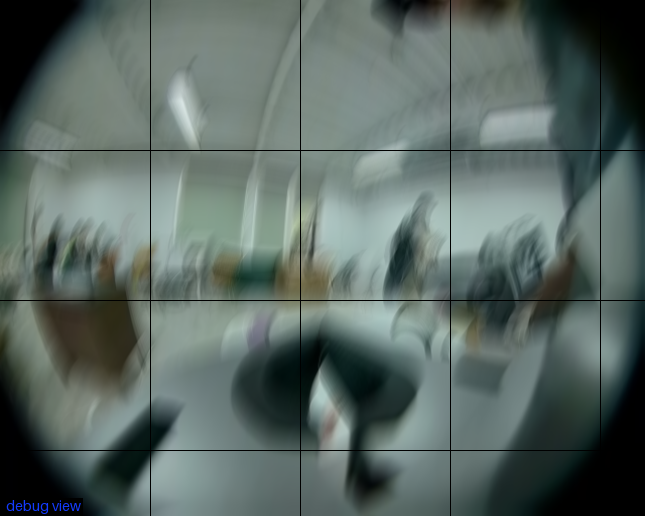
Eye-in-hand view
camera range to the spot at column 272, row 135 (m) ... 2.12
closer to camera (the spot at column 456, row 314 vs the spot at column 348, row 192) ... spot at column 456, row 314
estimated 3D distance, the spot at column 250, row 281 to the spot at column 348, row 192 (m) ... 3.35
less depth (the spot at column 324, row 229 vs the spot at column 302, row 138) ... spot at column 302, row 138
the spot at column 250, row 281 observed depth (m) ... 2.70
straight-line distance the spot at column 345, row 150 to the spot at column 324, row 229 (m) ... 1.94
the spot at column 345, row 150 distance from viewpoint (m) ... 2.55
